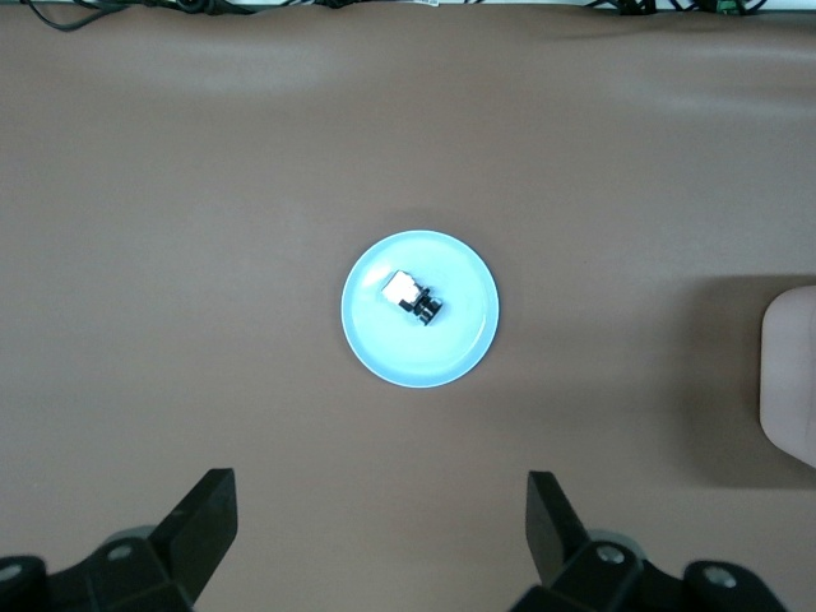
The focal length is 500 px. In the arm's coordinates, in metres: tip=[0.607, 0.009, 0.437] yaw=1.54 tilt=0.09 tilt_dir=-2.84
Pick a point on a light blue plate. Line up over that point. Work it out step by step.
Light blue plate: at (409, 353)
Spot straight below the gripper: (415, 362)
Gap right in the picture: about -0.006 m
Gap up in the picture: about 0.011 m
Picture right, in the arm's axes = (cos(yaw), sin(yaw)) = (cos(1.54), sin(1.54)) = (0.031, 1.000)
Picture up, in the arm's axes = (-sin(yaw), cos(yaw)) = (-1.000, 0.031)
Move = gap right * picture right + gap up * picture up = -0.006 * (0.031, 1.000) + 0.011 * (-1.000, 0.031) = (-0.011, -0.006) m
Goal = tip + move = (0.607, 0.009) + (-0.011, -0.006) = (0.596, 0.003) m
Length of the move = sqrt((-0.011)^2 + (-0.006)^2) = 0.013 m
Already lined up (within 0.02 m)? 0.013 < 0.02, so yes
